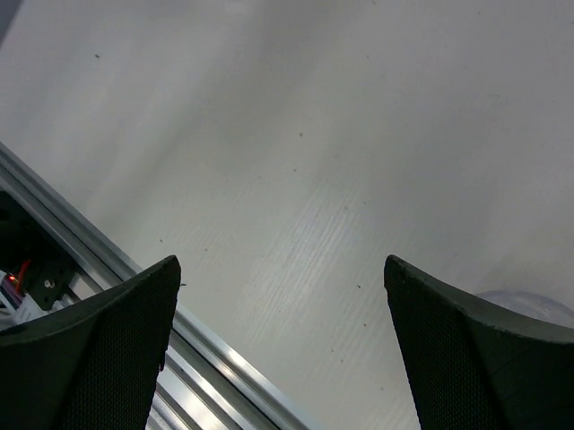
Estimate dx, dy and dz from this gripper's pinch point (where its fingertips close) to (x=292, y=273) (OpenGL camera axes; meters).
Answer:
(0.008, -0.031, -0.165)

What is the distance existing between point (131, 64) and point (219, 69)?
135mm

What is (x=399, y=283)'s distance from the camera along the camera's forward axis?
129mm

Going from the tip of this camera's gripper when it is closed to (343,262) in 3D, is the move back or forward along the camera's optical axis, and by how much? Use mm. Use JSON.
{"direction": "forward", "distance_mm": 149}

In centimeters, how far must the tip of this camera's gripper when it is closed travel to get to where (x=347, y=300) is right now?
16.1

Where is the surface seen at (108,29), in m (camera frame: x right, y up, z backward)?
(-0.234, 0.246, -0.457)

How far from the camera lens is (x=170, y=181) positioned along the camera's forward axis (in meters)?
0.381

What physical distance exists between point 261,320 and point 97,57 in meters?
0.402

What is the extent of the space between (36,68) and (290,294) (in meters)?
0.505

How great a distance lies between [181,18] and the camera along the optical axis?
408mm

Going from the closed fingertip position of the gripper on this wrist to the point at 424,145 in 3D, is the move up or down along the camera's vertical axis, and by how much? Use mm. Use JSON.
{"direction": "up", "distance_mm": 78}

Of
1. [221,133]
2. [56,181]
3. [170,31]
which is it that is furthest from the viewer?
[56,181]

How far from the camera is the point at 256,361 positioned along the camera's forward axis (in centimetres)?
31.7

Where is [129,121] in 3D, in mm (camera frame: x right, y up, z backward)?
(-187, 114, -418)

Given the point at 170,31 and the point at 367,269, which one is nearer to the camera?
the point at 367,269

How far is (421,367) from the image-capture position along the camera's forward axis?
10.9 cm

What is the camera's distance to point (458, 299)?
0.095 metres

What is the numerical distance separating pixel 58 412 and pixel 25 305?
479 millimetres

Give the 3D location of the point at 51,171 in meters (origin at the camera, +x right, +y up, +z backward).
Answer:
(-0.312, 0.059, -0.462)

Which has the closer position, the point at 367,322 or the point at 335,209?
the point at 367,322

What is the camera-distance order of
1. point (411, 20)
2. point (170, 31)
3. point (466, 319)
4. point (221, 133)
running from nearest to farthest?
point (466, 319) < point (411, 20) < point (221, 133) < point (170, 31)

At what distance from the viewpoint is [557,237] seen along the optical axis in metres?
0.243

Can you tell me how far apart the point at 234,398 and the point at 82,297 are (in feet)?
0.731

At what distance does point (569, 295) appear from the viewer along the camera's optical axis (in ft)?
0.774

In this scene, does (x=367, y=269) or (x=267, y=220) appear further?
(x=267, y=220)

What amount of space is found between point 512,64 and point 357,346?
25.2 centimetres

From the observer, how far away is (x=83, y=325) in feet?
0.261
